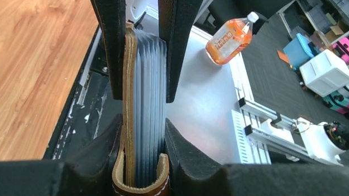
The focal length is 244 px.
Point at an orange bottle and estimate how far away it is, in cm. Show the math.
Pixel: (230, 39)
Endpoints: (210, 58), (257, 13)
Size in the image = √((257 − 210)² + (58 − 13)²) = 65 px
Actual size ≈ 20.6 cm
Distance from the camera = focal length × actual size / size in the image = 244 × 20.6 / 65 = 77.3 cm
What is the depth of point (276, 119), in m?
0.82
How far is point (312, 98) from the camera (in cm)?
332.5
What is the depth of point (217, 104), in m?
0.75
